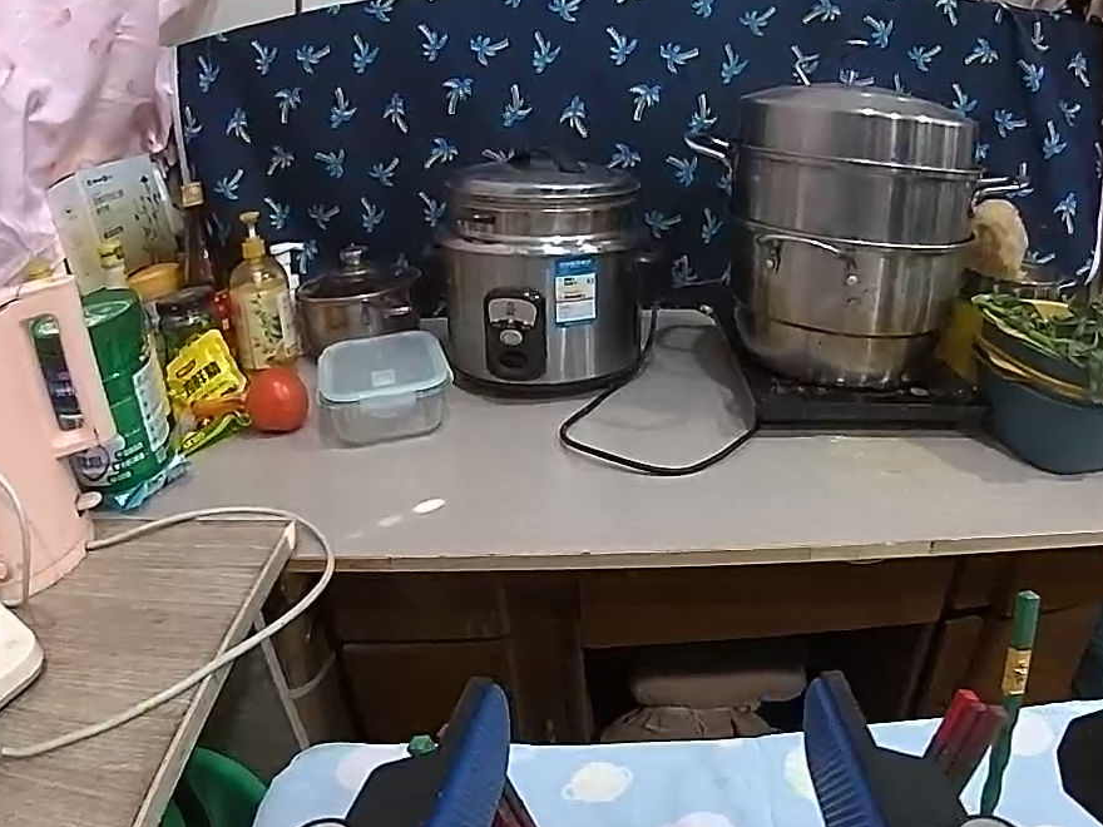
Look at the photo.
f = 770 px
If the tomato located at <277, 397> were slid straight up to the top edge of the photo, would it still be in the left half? Yes.
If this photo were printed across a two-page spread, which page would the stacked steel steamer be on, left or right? Right.
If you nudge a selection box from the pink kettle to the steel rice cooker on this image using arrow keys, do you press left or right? Right.
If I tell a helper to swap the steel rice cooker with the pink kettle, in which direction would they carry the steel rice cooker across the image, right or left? Left.
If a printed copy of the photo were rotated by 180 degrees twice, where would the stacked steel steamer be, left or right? Right.
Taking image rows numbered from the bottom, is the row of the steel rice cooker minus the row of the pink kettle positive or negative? Positive.
